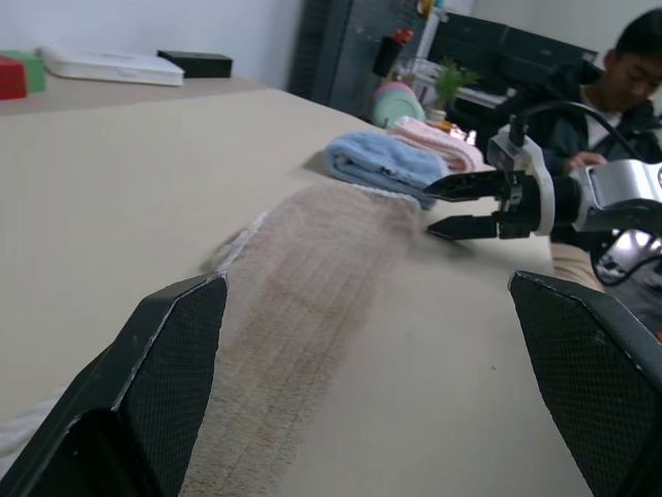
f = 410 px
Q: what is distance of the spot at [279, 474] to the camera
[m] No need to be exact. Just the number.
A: 0.17
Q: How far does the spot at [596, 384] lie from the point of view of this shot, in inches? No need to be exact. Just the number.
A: 3
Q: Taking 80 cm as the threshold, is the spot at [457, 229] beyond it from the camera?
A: Nope.
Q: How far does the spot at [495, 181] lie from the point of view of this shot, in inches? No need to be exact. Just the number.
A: 15
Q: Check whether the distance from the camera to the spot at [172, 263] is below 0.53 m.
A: Yep.
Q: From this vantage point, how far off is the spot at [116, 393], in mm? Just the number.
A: 57
